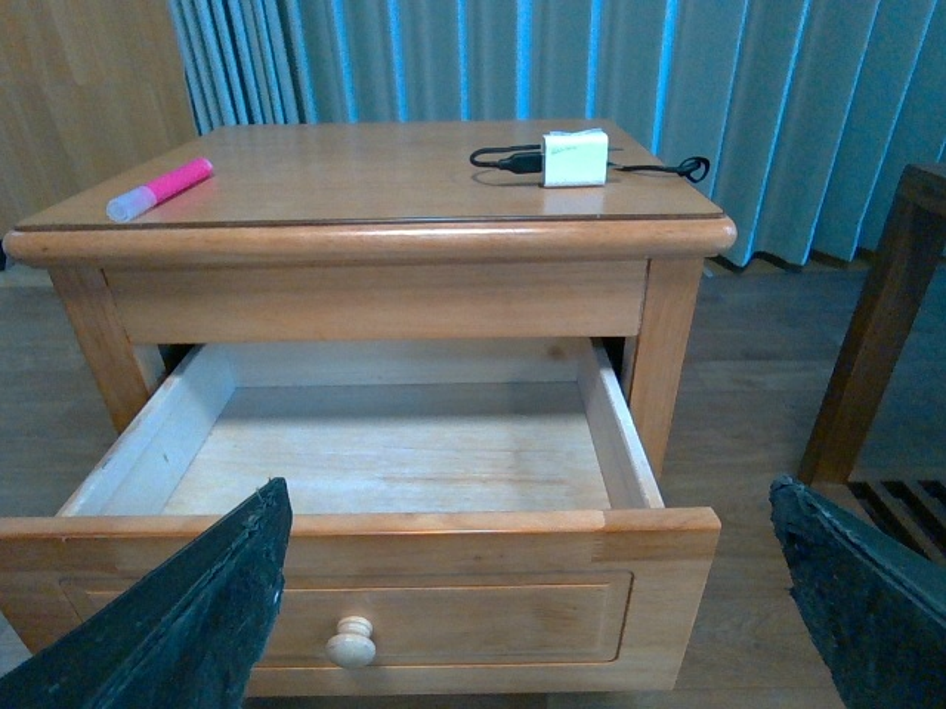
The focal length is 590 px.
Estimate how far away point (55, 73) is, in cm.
135.7
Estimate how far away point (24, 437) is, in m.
0.979
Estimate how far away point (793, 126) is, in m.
1.370
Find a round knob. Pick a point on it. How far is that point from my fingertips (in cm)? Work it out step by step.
Where the fingertips would meet: pixel (520, 493), depth ≈ 10.0 cm
Round knob: pixel (354, 643), depth ≈ 29.5 cm
Ahead = object depth - fingertip depth = 29.5 - 10.0 = 19.5 cm
Right of the fingertips ≈ -6.8 cm
Down from the fingertips ≈ 12.0 cm
Total distance = √(ahead² + right² + down²) = √(19.5² + (-6.8)² + 12.0²) = 23.9 cm
